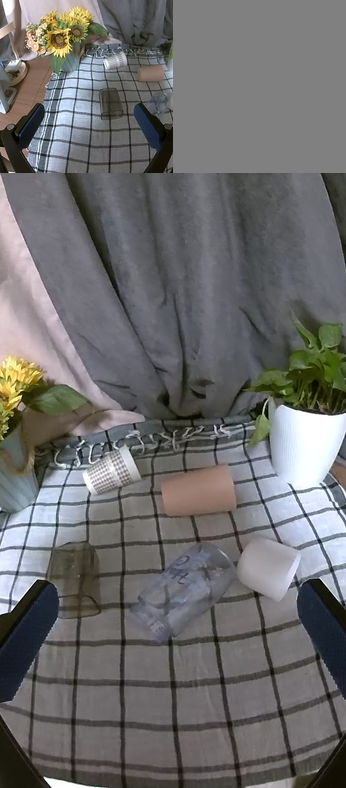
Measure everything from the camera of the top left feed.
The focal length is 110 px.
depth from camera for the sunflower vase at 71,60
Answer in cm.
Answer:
Roughly 45.5cm from the viewpoint.
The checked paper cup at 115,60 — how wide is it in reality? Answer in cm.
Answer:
Approximately 6.0cm.
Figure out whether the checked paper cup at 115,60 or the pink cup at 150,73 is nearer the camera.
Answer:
The pink cup is nearer the lens.
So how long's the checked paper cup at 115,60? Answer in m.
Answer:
My estimate is 0.104m.
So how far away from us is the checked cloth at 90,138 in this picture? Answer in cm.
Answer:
Depth: 28.2cm.
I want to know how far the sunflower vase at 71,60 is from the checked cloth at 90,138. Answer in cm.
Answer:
Straight line: 31.1cm.
